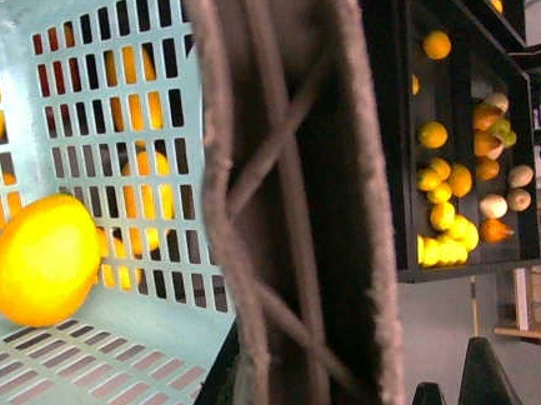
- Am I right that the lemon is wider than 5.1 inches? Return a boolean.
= False
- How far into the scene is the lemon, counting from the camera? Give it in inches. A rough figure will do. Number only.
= 11
